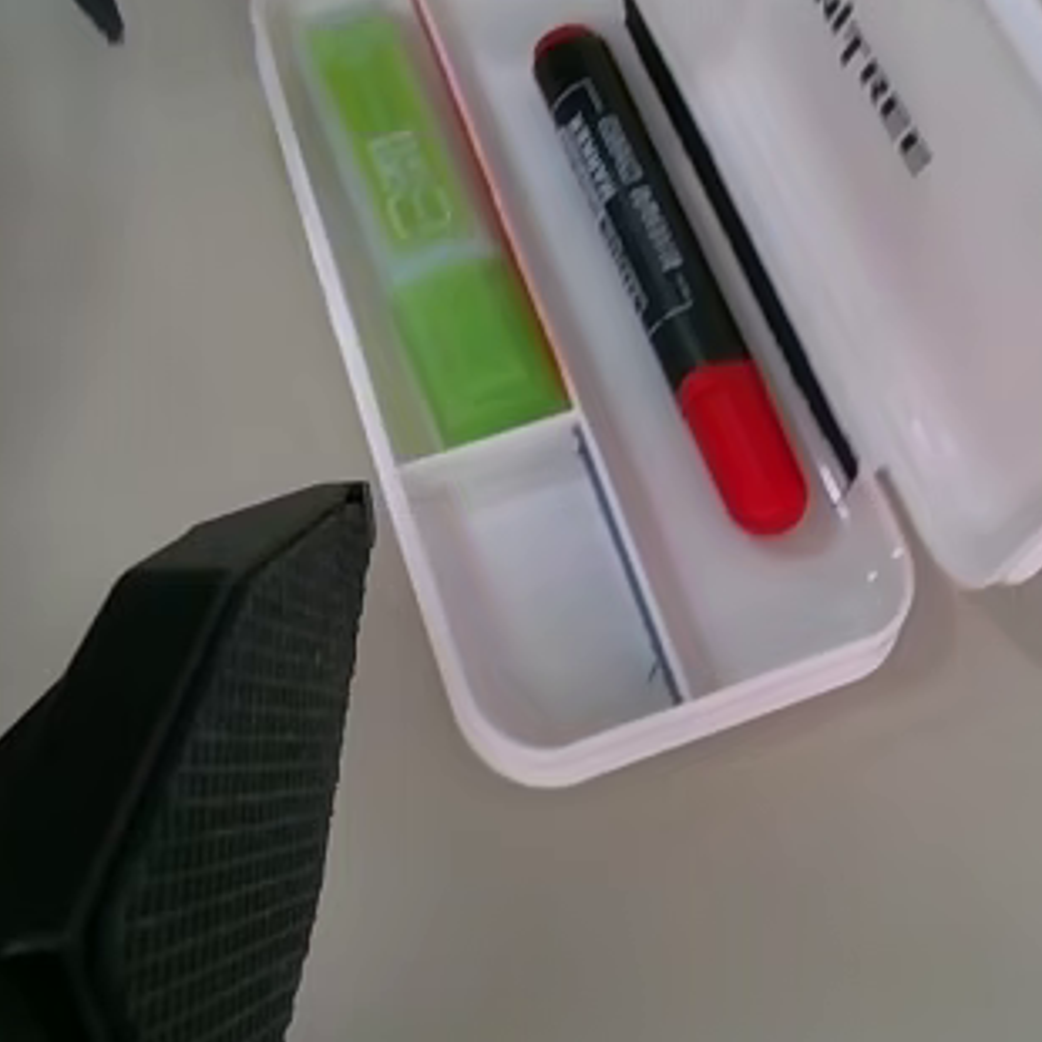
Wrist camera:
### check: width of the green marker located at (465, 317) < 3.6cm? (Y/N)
Y

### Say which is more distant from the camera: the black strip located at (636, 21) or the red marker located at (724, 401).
black strip

